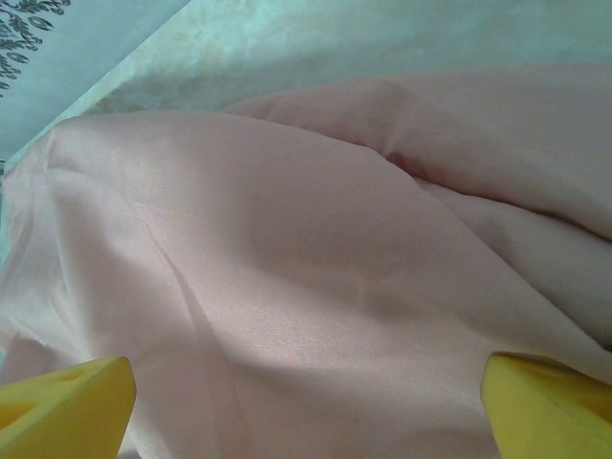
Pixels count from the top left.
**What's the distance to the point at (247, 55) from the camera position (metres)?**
approx. 0.187 metres

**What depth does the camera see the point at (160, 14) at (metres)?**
approx. 0.249 metres

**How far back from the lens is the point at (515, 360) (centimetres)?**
approx. 8.7 centimetres

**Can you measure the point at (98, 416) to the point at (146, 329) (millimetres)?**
approx. 90 millimetres

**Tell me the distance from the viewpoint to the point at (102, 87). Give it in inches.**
approx. 11.9 inches

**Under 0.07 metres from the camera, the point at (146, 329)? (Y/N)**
N

